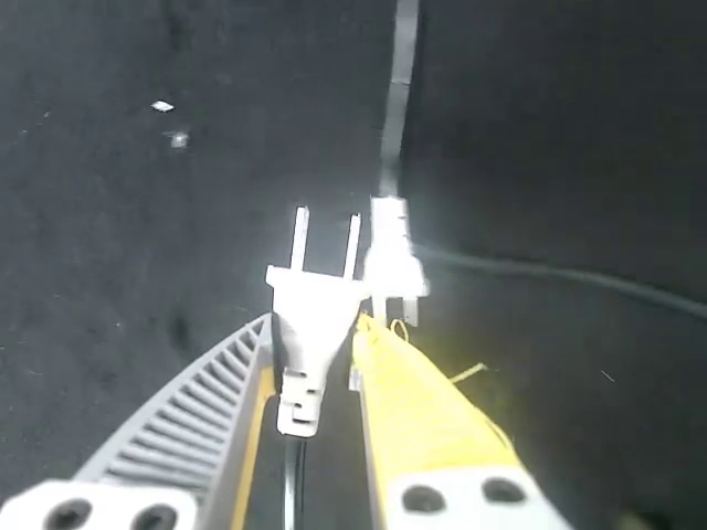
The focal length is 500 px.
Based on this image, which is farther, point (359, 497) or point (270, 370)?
point (359, 497)

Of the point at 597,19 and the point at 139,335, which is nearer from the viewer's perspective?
the point at 597,19

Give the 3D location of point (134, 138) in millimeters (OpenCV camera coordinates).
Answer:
(-83, -48, 204)

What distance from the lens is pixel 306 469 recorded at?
233 mm

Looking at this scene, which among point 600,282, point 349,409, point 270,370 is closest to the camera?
point 270,370

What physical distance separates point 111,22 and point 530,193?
0.17 metres

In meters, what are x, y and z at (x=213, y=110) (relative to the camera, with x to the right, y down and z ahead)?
(-0.050, -0.057, 0.197)

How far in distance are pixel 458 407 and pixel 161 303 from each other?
163mm

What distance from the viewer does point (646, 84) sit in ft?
0.59

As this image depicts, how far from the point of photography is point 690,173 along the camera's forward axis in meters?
0.18

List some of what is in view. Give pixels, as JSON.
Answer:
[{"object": "white two-prong plug", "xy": [312, 299]}]

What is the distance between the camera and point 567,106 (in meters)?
0.18

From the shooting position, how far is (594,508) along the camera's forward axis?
0.22 m

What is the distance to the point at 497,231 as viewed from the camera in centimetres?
19.8

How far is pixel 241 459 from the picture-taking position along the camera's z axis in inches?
3.52

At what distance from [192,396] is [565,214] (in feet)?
0.52

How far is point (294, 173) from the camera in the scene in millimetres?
200

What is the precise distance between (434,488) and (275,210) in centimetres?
14.7
